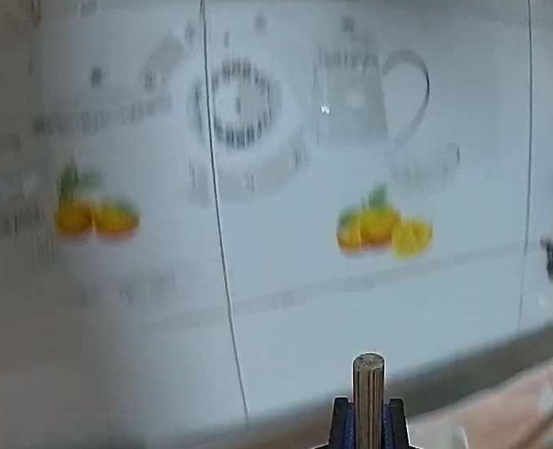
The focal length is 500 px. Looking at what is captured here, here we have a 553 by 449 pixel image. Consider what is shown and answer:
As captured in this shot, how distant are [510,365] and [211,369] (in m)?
0.330

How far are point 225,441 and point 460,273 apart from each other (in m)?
0.278

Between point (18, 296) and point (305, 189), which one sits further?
point (305, 189)

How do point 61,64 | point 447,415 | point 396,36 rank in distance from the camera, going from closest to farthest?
point 61,64, point 396,36, point 447,415

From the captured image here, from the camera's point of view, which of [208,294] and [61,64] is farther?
[208,294]

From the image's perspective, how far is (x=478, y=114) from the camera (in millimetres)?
439

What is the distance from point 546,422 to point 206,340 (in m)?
0.419

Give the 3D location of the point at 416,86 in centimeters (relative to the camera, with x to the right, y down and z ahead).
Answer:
(11.8, -12.4, 41.1)

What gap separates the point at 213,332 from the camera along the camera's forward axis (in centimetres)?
39.7

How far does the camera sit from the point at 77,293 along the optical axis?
1.164 feet

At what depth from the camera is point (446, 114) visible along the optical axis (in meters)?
0.427

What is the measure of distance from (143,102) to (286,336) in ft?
0.741

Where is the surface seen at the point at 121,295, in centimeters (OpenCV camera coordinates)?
(-12.1, 5.1, 36.7)

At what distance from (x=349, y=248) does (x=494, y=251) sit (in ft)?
0.562

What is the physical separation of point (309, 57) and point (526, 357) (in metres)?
0.402

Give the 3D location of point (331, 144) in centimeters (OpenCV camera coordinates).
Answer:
(4.3, -6.5, 39.8)

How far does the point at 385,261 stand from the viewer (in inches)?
17.20

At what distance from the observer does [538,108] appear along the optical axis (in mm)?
462

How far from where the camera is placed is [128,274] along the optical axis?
1.199 ft

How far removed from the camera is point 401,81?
407 mm

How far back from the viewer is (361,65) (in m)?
0.391

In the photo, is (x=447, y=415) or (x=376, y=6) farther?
(x=447, y=415)

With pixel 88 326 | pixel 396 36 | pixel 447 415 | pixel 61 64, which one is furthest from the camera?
pixel 447 415
